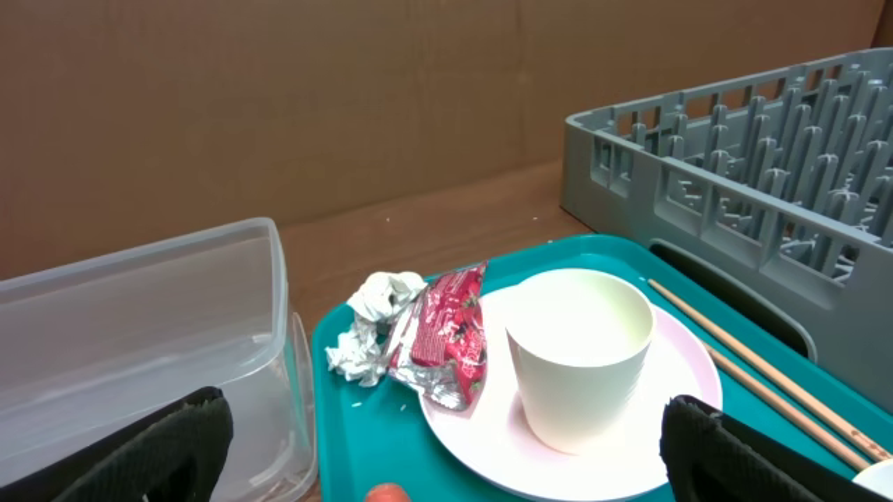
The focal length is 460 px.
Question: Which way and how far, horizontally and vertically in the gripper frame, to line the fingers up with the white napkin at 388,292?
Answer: The alignment correction needed for the white napkin at 388,292 in the gripper's own frame is 44 mm left and 104 mm down.

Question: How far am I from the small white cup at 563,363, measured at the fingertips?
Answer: Something like 122 mm.

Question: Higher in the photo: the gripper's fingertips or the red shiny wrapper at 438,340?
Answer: The red shiny wrapper at 438,340 is higher in the photo.

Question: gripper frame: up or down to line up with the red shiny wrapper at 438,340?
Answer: Move the gripper down.

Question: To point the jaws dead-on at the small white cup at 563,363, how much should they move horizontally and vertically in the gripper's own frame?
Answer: Move the gripper 53 mm right and 63 mm down.

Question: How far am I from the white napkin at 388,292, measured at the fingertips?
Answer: Something like 247 mm.

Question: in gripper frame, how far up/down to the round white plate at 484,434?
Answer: Move 148 mm down.

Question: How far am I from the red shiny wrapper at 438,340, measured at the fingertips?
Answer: Something like 207 mm.

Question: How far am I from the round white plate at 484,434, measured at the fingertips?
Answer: Something like 196 mm.

